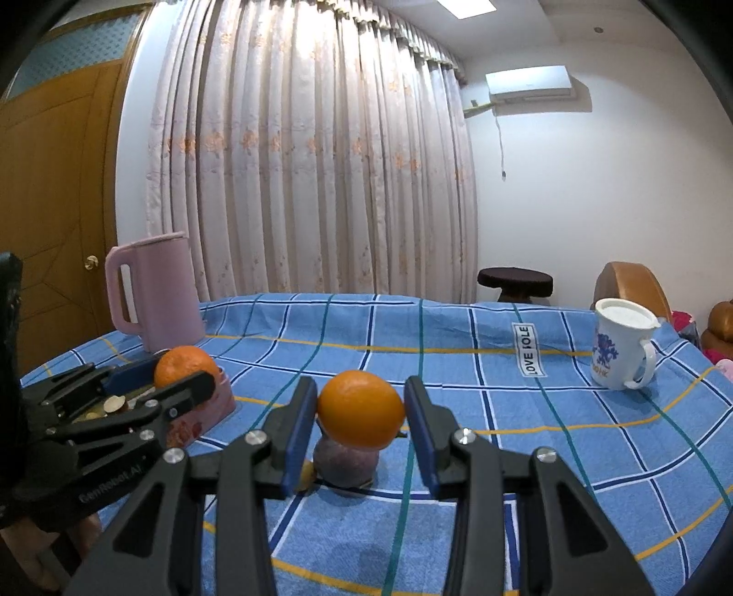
What's the distance to the orange at <360, 408> from the camera position, in cm?
Around 10.8cm

To grasp the orange at <360, 408>, what opening width is needed, in cm?
Around 3.7cm

